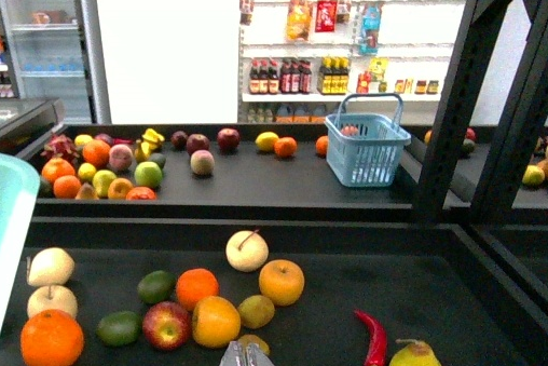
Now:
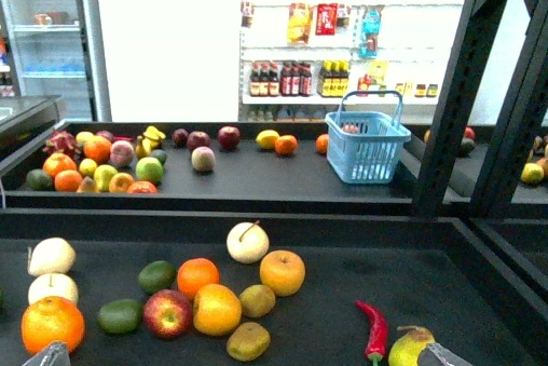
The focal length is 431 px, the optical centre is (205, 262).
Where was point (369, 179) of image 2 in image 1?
[369, 183]
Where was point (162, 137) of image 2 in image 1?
[161, 140]
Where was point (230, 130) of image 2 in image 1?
[229, 132]
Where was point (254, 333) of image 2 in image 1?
[253, 345]
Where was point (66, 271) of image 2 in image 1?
[64, 282]
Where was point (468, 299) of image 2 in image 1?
[468, 308]
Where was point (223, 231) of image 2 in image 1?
[222, 239]
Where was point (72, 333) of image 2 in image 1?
[72, 347]
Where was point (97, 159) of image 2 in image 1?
[96, 163]
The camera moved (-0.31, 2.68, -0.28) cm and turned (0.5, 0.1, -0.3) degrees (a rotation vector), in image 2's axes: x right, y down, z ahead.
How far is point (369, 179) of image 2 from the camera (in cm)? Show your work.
Same point in image 1: (369, 183)
Lens distortion: small
Corrected for the turn = (369, 183) rotated by (-0.5, -0.1, 0.3) degrees = (368, 188)
Parallax in y = 188 - 179 = 9 px, too small to triangulate
Depth: about 139.6 cm
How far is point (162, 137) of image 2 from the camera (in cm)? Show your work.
Same point in image 1: (161, 140)
Lens distortion: small
Corrected for the turn = (161, 140) rotated by (-0.5, -0.1, 0.3) degrees = (161, 144)
Parallax in y = 144 - 137 = 7 px, too small to triangulate
Depth: about 180.6 cm
